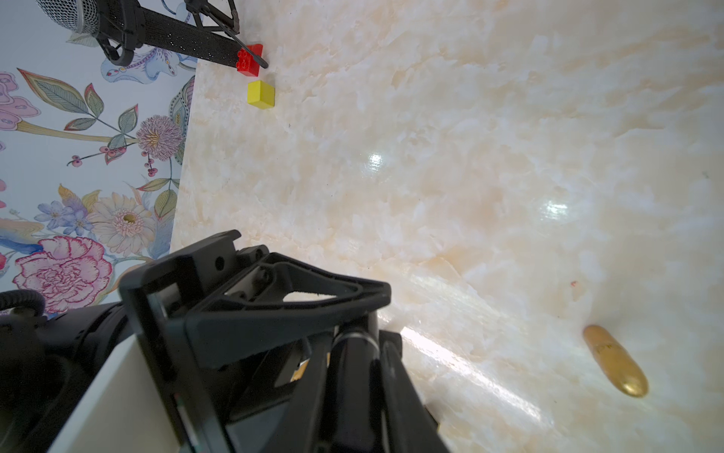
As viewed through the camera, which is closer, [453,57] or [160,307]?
[160,307]

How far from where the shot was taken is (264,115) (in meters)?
0.42

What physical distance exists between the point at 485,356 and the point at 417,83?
27.7 cm

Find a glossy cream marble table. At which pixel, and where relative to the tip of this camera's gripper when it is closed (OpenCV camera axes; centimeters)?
(431,176), offset (8.4, -9.3, 18.3)

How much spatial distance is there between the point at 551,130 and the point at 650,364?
186 millimetres

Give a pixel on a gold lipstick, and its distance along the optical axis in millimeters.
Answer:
(615, 360), 164 millimeters

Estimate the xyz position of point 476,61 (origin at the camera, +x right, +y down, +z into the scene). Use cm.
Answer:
(12.3, -14.6, 25.4)

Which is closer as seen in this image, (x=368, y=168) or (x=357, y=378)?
(x=357, y=378)

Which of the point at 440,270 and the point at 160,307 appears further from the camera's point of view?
the point at 440,270

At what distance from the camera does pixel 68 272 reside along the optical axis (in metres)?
0.50

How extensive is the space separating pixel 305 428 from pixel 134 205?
2.277 ft

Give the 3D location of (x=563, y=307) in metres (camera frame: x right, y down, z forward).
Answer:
(0.182, 0.073, 0.219)

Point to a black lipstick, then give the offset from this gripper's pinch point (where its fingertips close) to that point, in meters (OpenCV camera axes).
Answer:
(354,345), offset (0.000, -0.008, -0.006)

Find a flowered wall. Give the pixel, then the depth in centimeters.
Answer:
(79, 156), 47.1 centimeters

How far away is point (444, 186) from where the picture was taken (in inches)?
10.64

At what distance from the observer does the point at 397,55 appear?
0.30 meters

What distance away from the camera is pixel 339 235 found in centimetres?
34.1

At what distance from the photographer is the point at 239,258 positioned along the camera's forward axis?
0.14 metres

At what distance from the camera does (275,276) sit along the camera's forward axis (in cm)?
13.6

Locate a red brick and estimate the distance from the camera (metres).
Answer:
(249, 59), 0.409 metres

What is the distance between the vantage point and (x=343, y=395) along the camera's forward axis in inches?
2.82

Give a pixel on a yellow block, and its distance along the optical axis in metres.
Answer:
(261, 94), 0.385 metres

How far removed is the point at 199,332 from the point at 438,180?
24.6 centimetres
